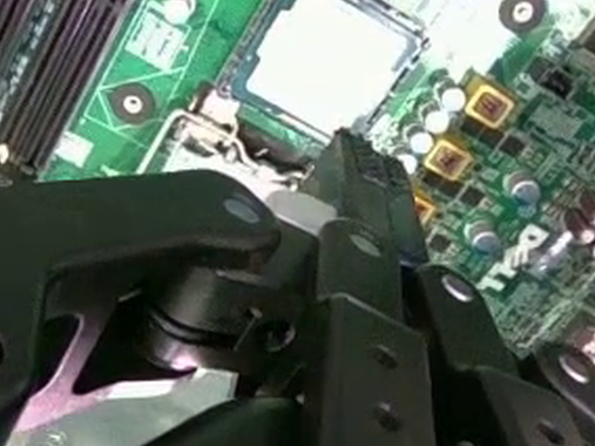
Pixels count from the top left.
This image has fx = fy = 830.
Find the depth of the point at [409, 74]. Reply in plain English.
The point at [409, 74] sits 22.3 cm from the camera.
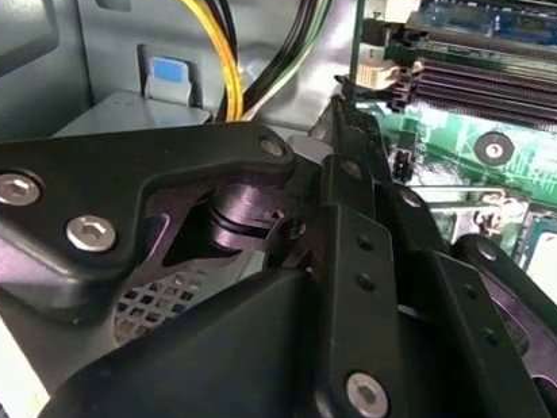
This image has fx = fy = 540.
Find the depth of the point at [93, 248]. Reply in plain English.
The point at [93, 248] sits 7.2 cm from the camera.
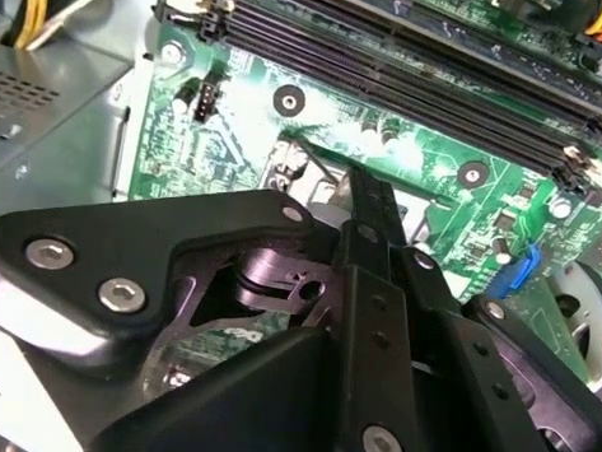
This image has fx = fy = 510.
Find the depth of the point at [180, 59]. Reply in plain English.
The point at [180, 59] sits 17.8 cm from the camera.
